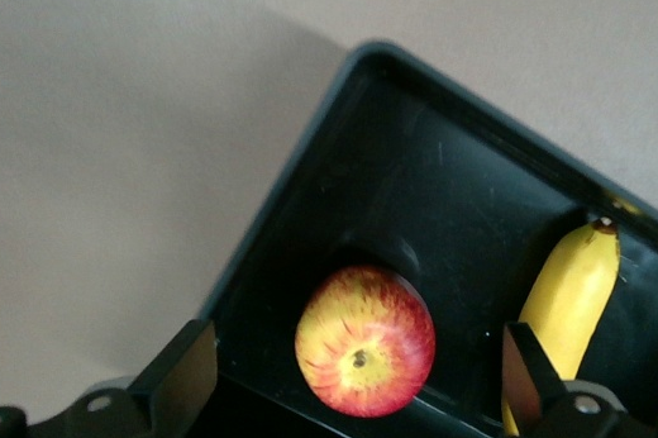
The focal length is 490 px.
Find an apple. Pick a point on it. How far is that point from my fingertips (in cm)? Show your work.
Where the fingertips would meet: at (359, 349), depth: about 16.4 cm
Apple: at (363, 338), depth: about 23.9 cm
Ahead = object depth - fingertip depth = 23.9 - 16.4 = 7.5 cm
Right of the fingertips: about -0.3 cm
Down from the fingertips: about 2.3 cm
Straight-line distance = sqrt(ahead^2 + right^2 + down^2) = sqrt(7.5^2 + (-0.3)^2 + 2.3^2) = 7.9 cm
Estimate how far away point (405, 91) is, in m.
0.282
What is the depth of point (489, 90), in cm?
28.4
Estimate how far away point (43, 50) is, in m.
0.275
